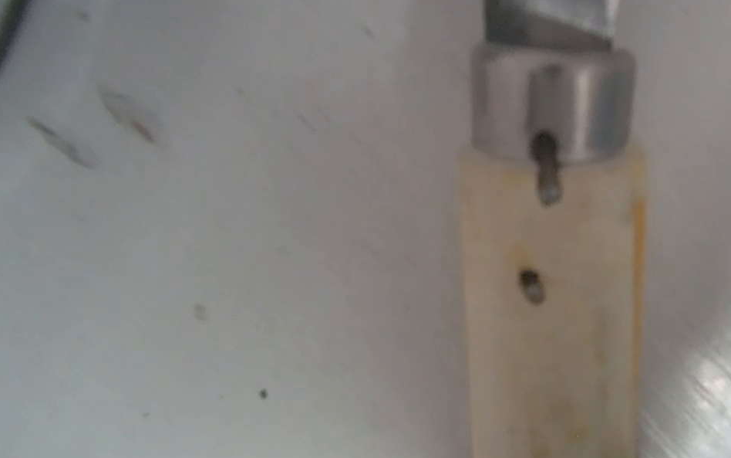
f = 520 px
So how far is point (67, 318) from point (347, 8) (centimeters)? -> ~7.0cm
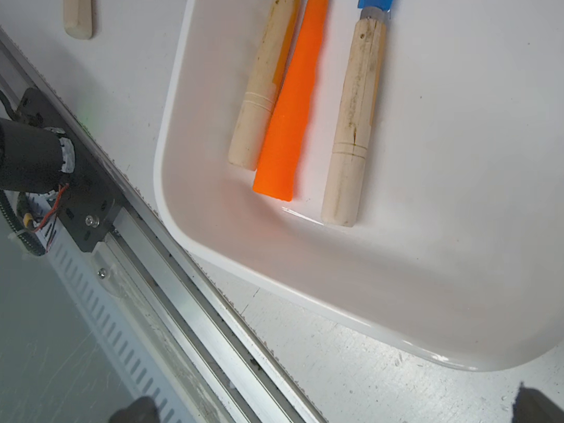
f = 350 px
So how far is point (287, 334) from point (289, 103) (centimeters)? -> ~15.8cm
